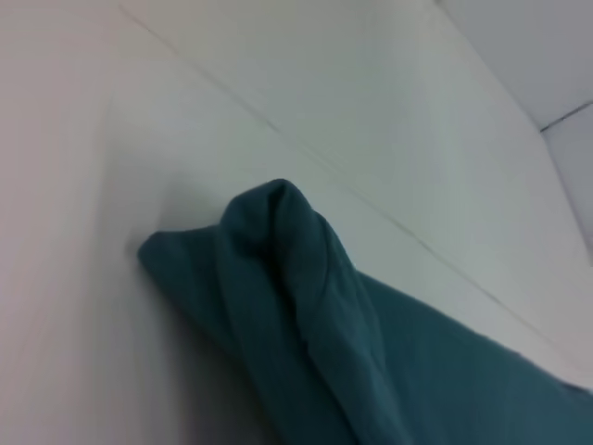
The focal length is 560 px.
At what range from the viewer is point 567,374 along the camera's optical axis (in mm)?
572

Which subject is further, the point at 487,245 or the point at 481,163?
the point at 481,163

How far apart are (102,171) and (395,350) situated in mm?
196

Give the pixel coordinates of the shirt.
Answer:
[307,307]

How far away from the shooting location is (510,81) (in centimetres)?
101.2

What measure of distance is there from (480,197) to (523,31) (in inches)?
18.12

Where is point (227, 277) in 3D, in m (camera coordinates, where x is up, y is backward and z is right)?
(-0.021, -0.236, -0.026)

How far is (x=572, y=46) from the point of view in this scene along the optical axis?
0.961 m

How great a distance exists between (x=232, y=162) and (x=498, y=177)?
50.9cm

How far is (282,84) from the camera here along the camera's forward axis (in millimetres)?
387

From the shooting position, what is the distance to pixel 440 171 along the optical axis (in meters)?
0.561

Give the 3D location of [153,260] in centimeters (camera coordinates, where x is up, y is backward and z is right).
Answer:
(-1.4, -22.5, -5.4)

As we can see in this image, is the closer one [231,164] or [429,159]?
[231,164]

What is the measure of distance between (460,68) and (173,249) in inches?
27.71

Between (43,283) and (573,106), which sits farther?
(573,106)

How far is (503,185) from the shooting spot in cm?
72.2

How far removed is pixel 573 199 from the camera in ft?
3.332

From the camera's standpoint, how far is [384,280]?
0.370 m
